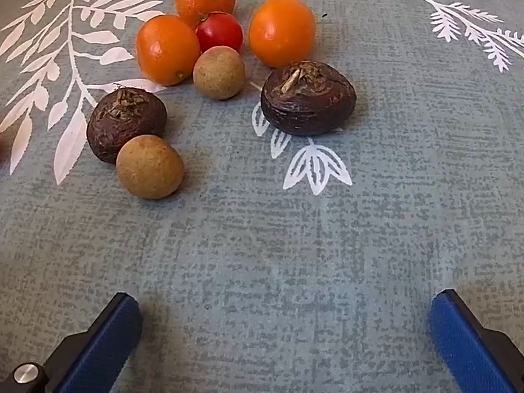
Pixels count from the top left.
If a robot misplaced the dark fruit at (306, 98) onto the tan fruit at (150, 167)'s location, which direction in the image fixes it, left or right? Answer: Right
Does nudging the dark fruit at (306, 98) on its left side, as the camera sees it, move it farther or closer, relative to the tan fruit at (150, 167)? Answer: Farther
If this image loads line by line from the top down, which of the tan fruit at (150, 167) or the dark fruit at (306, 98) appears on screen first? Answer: The dark fruit
